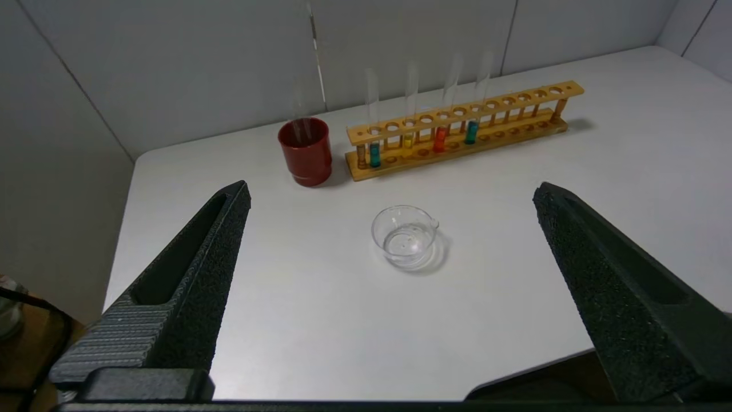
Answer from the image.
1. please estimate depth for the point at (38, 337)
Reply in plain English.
The distance between the lens and the point at (38, 337) is 138.7cm.
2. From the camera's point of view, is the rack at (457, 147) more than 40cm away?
yes
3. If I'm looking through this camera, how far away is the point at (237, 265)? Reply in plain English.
In this image, the depth of the point at (237, 265) is roughly 53.5cm.
